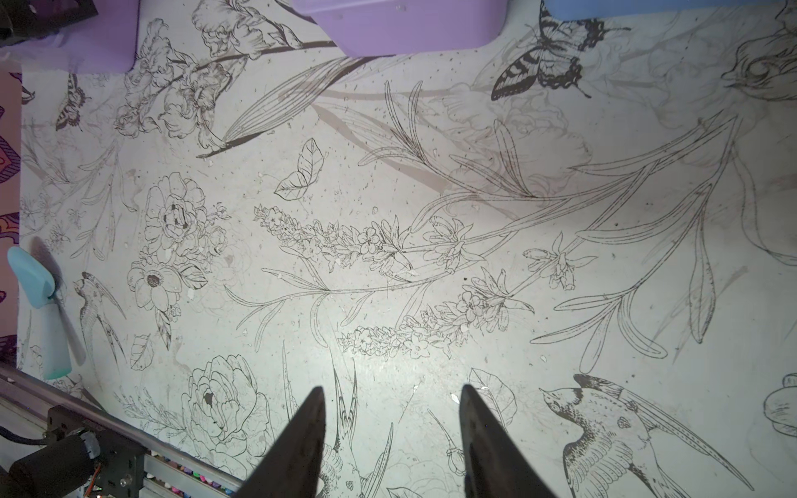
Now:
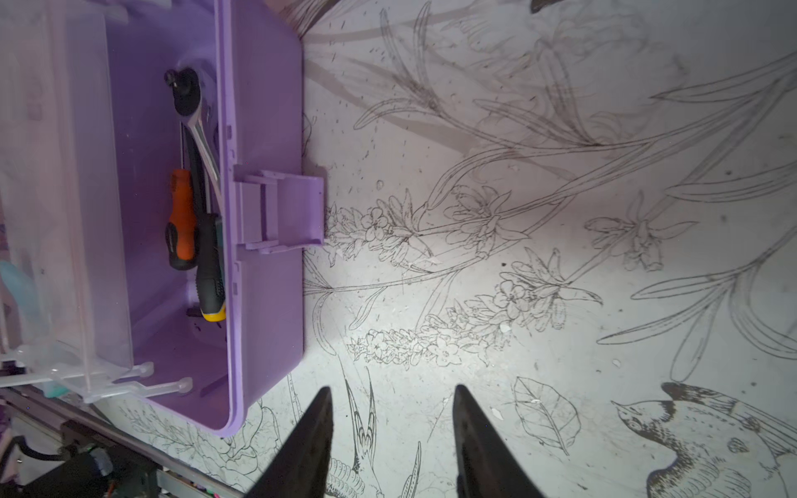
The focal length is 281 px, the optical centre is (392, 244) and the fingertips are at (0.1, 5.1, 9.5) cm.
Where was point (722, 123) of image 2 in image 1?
[612, 190]
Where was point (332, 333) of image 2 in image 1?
[326, 328]
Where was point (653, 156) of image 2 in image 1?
[569, 208]
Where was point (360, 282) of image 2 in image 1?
[353, 286]
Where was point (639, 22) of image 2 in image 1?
[562, 117]
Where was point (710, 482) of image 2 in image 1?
[606, 451]
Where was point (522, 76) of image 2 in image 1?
[484, 142]
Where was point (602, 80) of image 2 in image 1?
[537, 152]
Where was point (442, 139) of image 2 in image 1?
[424, 181]
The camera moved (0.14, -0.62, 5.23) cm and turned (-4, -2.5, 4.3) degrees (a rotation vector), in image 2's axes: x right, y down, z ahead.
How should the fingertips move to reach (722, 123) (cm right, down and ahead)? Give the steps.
Match in image 1: (612, 190)
Lens distortion: small
Corrected for the turn = (612, 190) rotated by (4, 2.5, -4.3) degrees = (631, 149)
Parallax in x = 631 - 722 = -91 px
Pixels from centre = 631 - 392 = 239 px
Depth = (focal length · move right - pixels from centre · move ahead) / parallax = (281 · 0.14 - 239 · 5.23) / (-91) = (39.34 - 1249.97) / (-91) = -1210.63 / (-91) = 13.3 cm
Right of the camera ≈ 15.7 cm
Down from the camera ≈ -5.3 cm
From the fingertips = (right, down, depth) - fingertips = (15.7, -5.3, 13.3) - (0.1, 5.1, 9.5) = (15.6, -10.4, 3.8) cm
Would closing now pinch that exact spot? no
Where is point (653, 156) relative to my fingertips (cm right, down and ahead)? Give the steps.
Match in image 1: (569, 208)
Lens distortion: small
Corrected for the turn = (569, 208) rotated by (4, 2.5, -4.3) degrees = (585, 172)
Parallax in x = 585 - 653 = -68 px
Pixels from centre = 585 - 392 = 193 px
Depth = (focal length · move right - pixels from centre · move ahead) / parallax = (281 · 0.14 - 193 · 5.23) / (-68) = (39.34 - 1009.39) / (-68) = -970.05 / (-68) = 14.3 cm
Right of the camera ≈ 13.4 cm
Down from the camera ≈ -4.2 cm
From the fingertips = (right, down, depth) - fingertips = (13.4, -4.2, 14.3) - (0.1, 5.1, 9.5) = (13.3, -9.3, 4.8) cm
Would closing now pinch that exact spot? no
